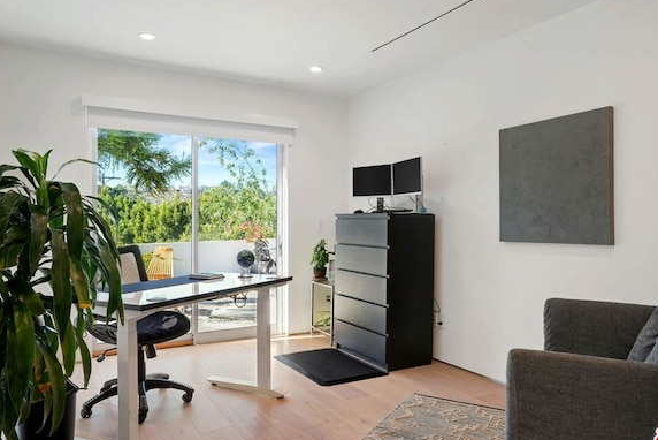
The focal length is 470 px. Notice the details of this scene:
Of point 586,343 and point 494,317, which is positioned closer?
point 586,343

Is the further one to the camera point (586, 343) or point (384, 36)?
point (384, 36)

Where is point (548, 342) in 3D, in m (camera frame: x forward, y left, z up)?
(2.13, -1.00, -0.56)

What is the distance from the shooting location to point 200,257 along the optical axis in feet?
14.9

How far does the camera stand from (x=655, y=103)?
2.54m

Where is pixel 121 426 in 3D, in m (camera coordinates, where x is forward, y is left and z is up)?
(2.32, 1.01, -1.01)

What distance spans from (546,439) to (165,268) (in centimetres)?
372

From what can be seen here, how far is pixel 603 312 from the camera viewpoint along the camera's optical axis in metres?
2.04

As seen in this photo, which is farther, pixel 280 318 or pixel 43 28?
pixel 280 318

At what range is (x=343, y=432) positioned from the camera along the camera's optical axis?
2.64 metres

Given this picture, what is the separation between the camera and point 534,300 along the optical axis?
125 inches

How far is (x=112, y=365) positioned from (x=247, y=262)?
157 cm

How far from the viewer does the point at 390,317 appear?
12.1ft

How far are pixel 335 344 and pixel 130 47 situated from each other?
304 centimetres

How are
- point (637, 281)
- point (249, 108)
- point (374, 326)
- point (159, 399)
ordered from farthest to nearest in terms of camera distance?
point (249, 108)
point (374, 326)
point (159, 399)
point (637, 281)

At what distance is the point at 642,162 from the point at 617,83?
0.50m

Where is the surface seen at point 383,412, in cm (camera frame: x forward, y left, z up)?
(291, -34, -119)

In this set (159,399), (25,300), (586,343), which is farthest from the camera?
(159,399)

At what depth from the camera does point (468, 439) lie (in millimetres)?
2509

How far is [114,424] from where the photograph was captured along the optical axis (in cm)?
277

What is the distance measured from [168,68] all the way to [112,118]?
0.66 metres

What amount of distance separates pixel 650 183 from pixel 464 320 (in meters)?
1.67

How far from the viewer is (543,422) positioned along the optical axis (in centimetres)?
136
